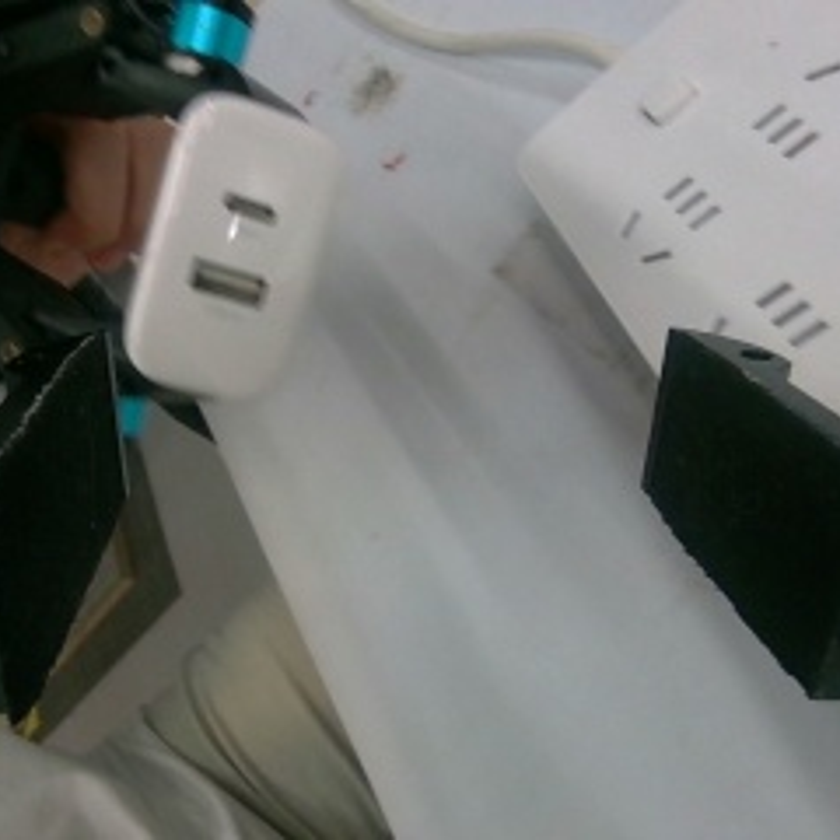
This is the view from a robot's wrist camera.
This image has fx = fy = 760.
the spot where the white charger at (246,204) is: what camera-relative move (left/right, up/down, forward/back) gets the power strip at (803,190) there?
4.8 inches to the left, then 0.7 inches down, then 2.1 inches back

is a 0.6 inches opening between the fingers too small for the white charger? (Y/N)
Y

